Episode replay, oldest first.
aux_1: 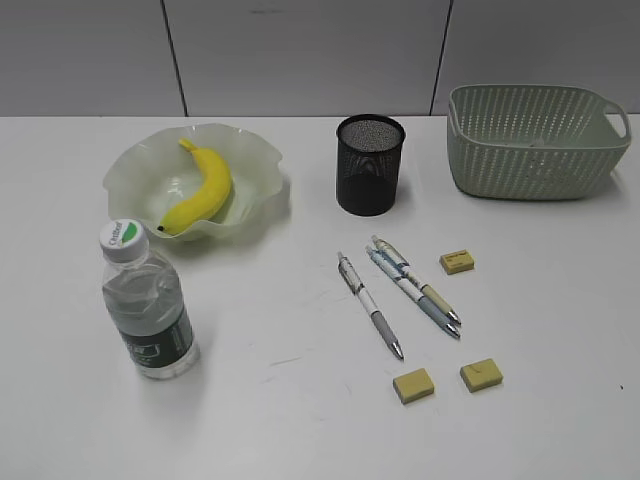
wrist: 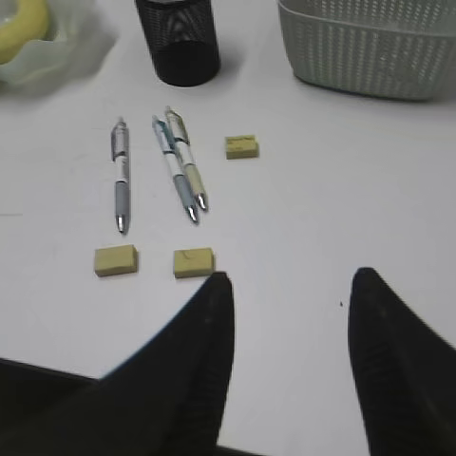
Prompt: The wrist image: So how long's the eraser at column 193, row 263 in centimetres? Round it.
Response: approx. 3 cm

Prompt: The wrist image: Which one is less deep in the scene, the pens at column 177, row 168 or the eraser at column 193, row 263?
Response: the eraser

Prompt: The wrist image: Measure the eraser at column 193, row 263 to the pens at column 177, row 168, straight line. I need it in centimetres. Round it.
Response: approx. 11 cm

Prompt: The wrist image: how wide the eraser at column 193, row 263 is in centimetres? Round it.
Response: approx. 2 cm

